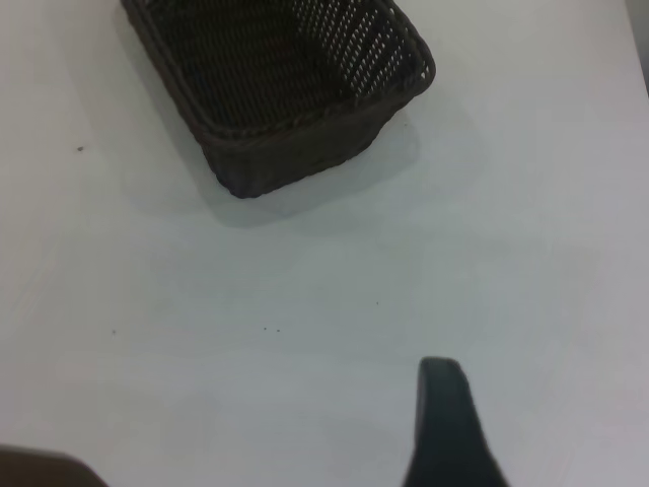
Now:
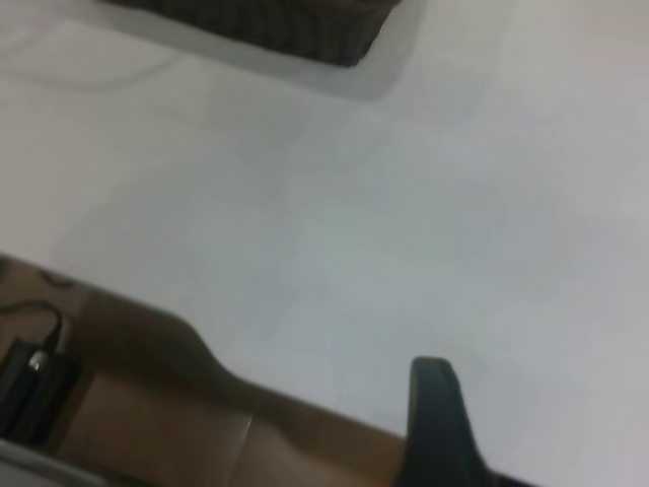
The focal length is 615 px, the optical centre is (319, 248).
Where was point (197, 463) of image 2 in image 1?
out of view
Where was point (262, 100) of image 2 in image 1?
[132, 227]
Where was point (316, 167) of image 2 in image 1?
[194, 280]
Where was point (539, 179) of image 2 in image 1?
[399, 257]
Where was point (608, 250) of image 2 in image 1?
[471, 309]
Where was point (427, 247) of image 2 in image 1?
[311, 335]
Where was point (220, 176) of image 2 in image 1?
[98, 303]
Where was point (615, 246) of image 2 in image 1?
[475, 305]
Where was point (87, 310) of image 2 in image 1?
out of view
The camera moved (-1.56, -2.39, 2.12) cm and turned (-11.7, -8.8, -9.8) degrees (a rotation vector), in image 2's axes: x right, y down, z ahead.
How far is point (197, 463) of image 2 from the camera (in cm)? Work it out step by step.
In image 1: out of view, so can't triangulate
Depth by eye ≈ 121.0 cm
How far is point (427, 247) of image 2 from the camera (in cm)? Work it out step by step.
In image 1: (311, 335)
Lens distortion: small
With the camera's turn undone = (311, 335) rotated by (11.7, 8.8, 9.8) degrees = (402, 215)
Disparity in y = 215 − 247 = -32 px
Pixels from centre = 215 − 248 = -33 px
Depth = (focal length × move down − pixels from centre × move ahead) / disparity = (615 × (-2.39) − (-33) × 2.12) / (-32) = (-1469.85 − (-69.96)) / (-32) = -1399.89 / (-32) = 43.7 cm
